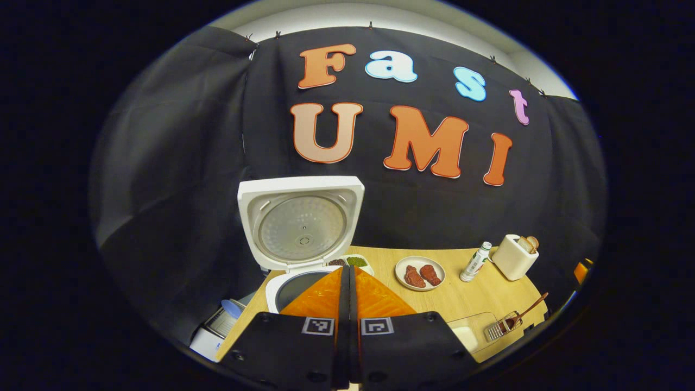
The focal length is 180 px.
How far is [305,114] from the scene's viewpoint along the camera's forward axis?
68.3 cm

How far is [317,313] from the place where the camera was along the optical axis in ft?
0.25

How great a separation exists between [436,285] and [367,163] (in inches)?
23.66

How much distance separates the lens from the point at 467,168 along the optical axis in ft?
2.03

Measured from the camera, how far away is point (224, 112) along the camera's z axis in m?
0.56

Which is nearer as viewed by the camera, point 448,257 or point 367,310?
point 367,310

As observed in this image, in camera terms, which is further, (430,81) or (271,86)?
(271,86)

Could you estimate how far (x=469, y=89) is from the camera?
469mm

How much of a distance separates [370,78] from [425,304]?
3.239 ft

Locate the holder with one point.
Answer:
(500, 327)

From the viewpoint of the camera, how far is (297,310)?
78mm

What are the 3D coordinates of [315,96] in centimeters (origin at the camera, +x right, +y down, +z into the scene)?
(-13.5, -50.9, 64.6)

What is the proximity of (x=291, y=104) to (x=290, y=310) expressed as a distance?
2.815 feet

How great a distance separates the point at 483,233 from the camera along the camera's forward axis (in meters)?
0.71

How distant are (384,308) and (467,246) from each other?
966 mm

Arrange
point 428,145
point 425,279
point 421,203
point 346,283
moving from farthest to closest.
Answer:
point 421,203 > point 428,145 > point 425,279 > point 346,283

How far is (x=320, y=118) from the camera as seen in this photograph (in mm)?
677

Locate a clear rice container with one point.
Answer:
[468, 332]

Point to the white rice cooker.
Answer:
(282, 285)

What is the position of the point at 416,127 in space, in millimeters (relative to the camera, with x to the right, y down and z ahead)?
(286, -323, 610)
